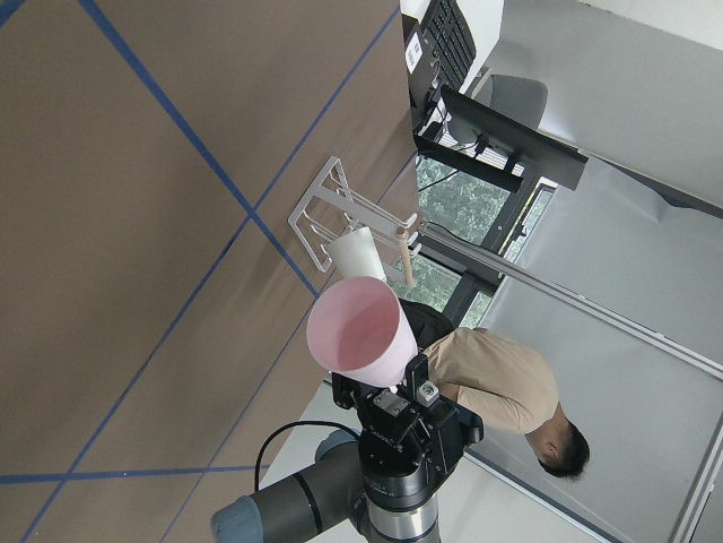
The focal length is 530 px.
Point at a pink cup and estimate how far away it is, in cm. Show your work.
Pixel: (359, 338)
Endpoints: (314, 305), (414, 355)
Size in the image = √((414 - 314)² + (355 - 305)²) = 112 px
True size ≈ 9.6 cm
Depth = focal length × true size / size in the image = 530 × 9.6 / 112 = 45.4 cm
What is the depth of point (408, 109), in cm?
103.4
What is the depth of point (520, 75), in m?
2.677
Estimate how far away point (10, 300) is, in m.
0.447
